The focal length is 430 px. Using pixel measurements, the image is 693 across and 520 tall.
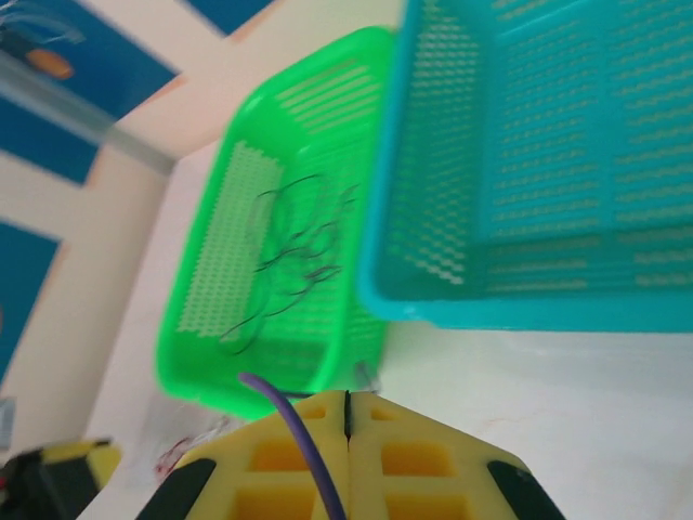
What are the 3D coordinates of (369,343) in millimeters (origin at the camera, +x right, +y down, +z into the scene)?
(21, 70, 353)

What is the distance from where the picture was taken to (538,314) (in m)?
0.20

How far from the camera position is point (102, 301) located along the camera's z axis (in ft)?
2.64

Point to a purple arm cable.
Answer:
(309, 444)

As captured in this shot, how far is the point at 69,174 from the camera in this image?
31.01 inches

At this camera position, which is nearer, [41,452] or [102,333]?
[41,452]

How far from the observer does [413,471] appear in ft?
0.24

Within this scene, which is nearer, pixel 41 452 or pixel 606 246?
pixel 606 246

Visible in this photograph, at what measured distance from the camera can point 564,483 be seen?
0.844 ft

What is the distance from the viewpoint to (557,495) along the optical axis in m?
0.26

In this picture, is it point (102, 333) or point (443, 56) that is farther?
point (102, 333)

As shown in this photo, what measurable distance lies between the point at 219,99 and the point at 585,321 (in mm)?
675

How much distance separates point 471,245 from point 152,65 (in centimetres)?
58.6

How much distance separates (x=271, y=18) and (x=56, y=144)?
0.51m

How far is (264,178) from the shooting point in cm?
54.9

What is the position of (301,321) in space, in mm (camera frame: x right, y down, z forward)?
(-46, 65, 455)

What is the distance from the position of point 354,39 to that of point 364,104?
0.08 m

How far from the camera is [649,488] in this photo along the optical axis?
23.2 cm
